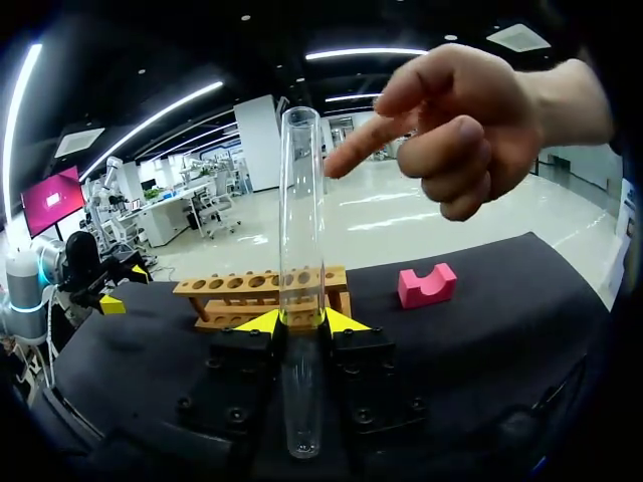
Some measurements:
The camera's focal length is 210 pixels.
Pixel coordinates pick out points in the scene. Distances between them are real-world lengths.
Prompt: need distance the spot at pixel 469,160 to the spot at pixel 227,219
Tell me briefly.
Response: Somewhere around 3.71 m.

Prompt: what is distance of the spot at pixel 364,77 to the camera
Answer in a sentence.
Response: It's roughly 4.06 m from the lens.

Prompt: What depth would a depth sensor at the camera report for the spot at pixel 227,219? Answer in a sentence.
Response: The spot at pixel 227,219 sits about 3.48 m away.

Prompt: Judging from the image, how far is the spot at pixel 136,259 from the spot at pixel 186,237? Tell me briefly.
Response: Straight line: 1.92 m.

Prompt: Distance of the spot at pixel 221,110 relative to the spot at pixel 158,154? Tell me briefly.
Response: Around 2.87 m, point to point.

Prompt: If you measured from the camera, how much farther would the spot at pixel 158,154 be than the spot at pixel 469,160? Answer in a sentence.
Response: The spot at pixel 158,154 sits 5.16 m further back.

Prompt: Which has the lower depth value, the spot at pixel 186,237 or the spot at pixel 136,259? Answer in a sentence.
Response: The spot at pixel 136,259 is closer.

Prompt: camera to the spot at pixel 221,110 distance pls
Tell me briefly.
Response: Roughly 4.32 m from the viewpoint.

